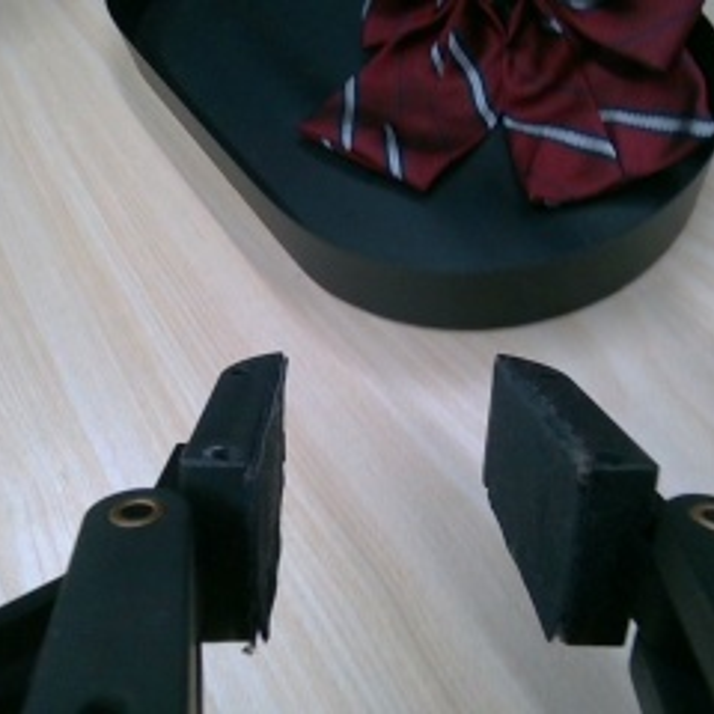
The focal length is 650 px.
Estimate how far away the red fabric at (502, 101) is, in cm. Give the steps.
True size: about 13.1 cm
Opposite edges: (325, 101), (703, 101)
Apparent size = 703 - 325 = 378 px
Depth = focal length * true size / apparent size = 650 * 13.1 / 378 = 22.5 cm
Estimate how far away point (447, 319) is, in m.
0.194
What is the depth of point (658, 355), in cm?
18.2
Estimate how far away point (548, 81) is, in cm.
22.5
